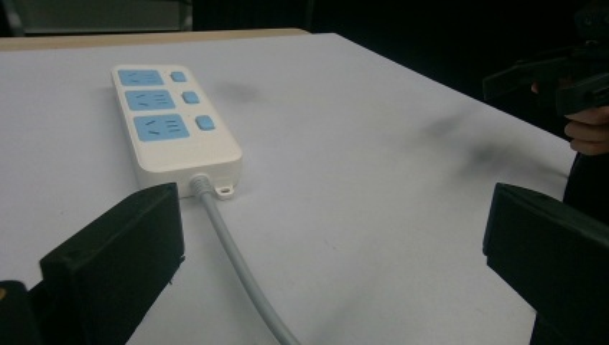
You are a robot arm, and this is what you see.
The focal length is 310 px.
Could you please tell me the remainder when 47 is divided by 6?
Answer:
The remainder is 5.
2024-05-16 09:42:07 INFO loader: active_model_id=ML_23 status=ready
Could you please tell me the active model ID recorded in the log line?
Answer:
ML_23
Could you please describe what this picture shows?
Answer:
A white power strip with blue sockets and switches lies on a pale table, with dark gripper fingers in the foreground and part of a person's hand near another dark device at the right.
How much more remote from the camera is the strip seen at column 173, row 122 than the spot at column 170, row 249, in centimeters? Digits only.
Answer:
16.3
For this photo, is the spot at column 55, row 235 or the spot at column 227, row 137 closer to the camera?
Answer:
spot at column 55, row 235
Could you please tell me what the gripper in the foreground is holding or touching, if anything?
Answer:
The gripper's fingers are open and don't appear to be holding anything.
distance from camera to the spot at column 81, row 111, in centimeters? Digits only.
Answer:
27.2
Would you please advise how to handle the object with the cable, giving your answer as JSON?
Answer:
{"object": "power strip", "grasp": "hold the plastic body by its long sides", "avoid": ["pulling on the cable", "pressing the switches", "poking anything into the sockets"], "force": "gentle but firm"}
